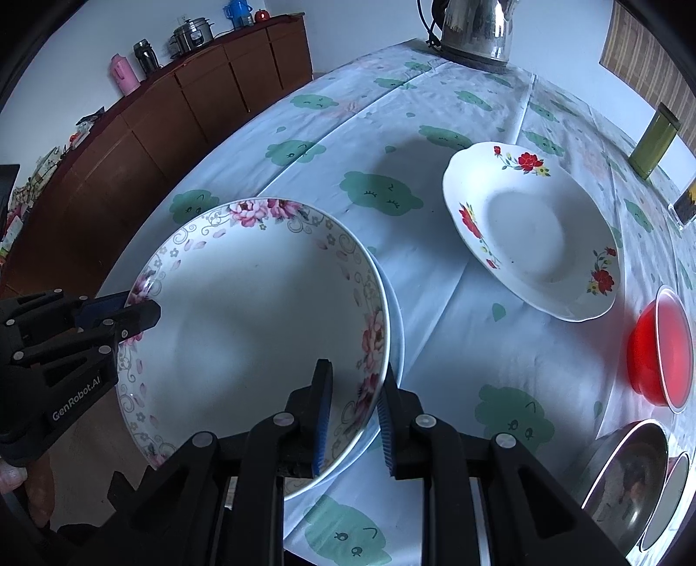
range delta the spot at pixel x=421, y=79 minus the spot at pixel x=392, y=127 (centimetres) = 5.9
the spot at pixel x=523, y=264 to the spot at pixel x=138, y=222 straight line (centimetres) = 195.8
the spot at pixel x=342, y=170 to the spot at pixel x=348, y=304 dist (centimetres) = 14.6
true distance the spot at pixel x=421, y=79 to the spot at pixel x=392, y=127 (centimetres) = 18.2
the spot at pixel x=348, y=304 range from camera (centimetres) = 13.9
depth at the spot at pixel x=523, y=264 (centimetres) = 17.6
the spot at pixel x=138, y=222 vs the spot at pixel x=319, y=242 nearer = spot at pixel x=319, y=242
